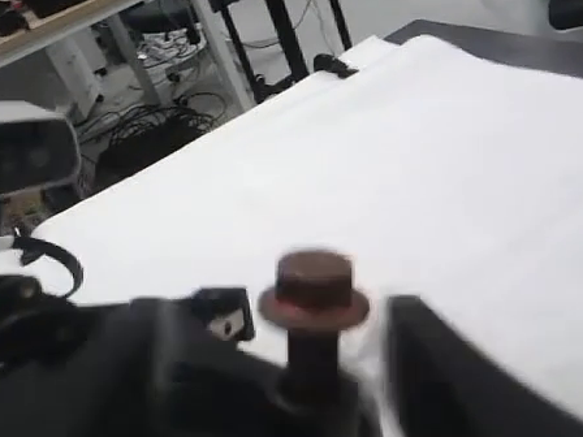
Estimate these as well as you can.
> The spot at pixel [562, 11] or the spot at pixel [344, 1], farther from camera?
the spot at pixel [344, 1]
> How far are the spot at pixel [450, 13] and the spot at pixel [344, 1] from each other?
69.4 centimetres
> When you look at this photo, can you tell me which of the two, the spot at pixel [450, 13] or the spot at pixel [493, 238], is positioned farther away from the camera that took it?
the spot at pixel [450, 13]
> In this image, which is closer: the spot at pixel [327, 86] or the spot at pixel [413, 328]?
the spot at pixel [413, 328]
